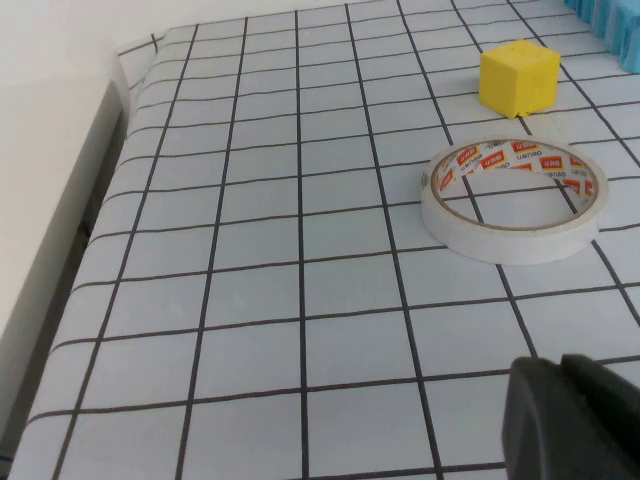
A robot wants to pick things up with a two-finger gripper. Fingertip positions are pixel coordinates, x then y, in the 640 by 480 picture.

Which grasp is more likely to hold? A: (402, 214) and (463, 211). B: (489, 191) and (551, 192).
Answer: A

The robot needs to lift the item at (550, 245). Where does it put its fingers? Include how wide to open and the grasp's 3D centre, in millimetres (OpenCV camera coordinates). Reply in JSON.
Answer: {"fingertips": [[403, 194], [458, 198]], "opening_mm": 32, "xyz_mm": [64, -30, 362]}

